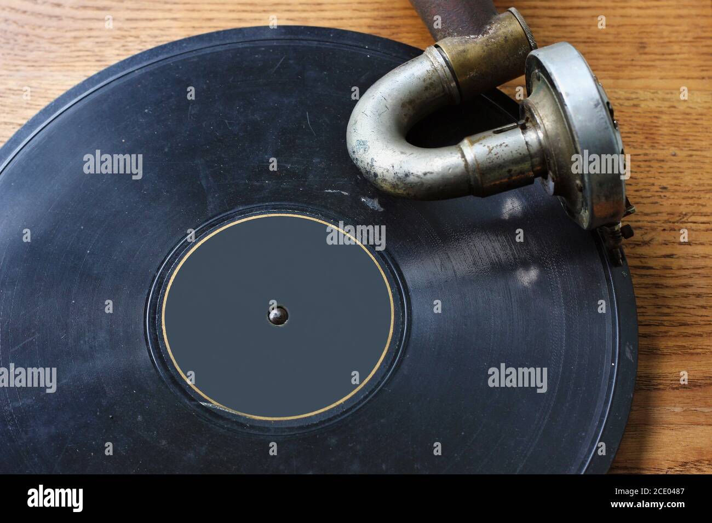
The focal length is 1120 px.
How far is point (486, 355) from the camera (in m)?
0.347
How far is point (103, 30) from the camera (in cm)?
40.4
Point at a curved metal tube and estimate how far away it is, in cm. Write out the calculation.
Location: (424, 99)
Edges: (377, 186), (520, 16)
Size in pixels = √((520 - 377)² + (186 - 16)²) = 222 px
Physical size ≈ 7.0 cm
Distance from the camera = focal length · physical size / size in pixels = 1120 · 7.0 / 222 = 35.3 cm
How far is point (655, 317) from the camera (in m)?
0.375
